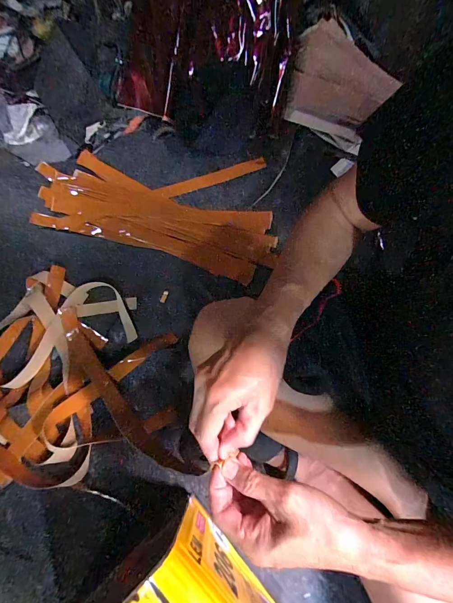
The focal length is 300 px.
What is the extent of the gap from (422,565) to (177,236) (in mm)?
604

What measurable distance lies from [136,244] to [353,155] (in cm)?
50.9

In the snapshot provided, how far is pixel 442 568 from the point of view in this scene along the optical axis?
9.44 inches

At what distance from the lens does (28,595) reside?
0.422 meters

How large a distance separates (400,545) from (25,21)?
1.269 m

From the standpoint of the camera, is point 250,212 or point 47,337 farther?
point 250,212

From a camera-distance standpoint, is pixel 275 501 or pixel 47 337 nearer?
pixel 275 501

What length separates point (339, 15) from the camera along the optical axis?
655 millimetres

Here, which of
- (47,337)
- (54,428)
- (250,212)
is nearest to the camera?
(54,428)

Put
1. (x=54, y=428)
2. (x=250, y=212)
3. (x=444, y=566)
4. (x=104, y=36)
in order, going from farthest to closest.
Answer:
(x=104, y=36) > (x=250, y=212) > (x=54, y=428) > (x=444, y=566)

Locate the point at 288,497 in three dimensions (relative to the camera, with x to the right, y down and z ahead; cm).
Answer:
(5.2, 16.7, 25.8)

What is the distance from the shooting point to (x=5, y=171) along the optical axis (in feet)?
2.295

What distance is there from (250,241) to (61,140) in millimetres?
551

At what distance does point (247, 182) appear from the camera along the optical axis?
681 millimetres

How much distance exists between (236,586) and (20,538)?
13.83 inches

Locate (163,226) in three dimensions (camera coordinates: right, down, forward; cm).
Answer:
(-13.7, -16.4, 65.9)

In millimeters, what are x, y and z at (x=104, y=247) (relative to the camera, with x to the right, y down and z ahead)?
(-260, -115, 646)

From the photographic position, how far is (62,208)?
66.0 centimetres

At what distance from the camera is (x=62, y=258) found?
63.5 centimetres

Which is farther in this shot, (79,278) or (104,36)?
(104,36)

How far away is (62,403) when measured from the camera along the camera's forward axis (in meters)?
0.493

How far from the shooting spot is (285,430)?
0.402 m

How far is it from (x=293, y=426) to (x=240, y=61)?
74.7 centimetres
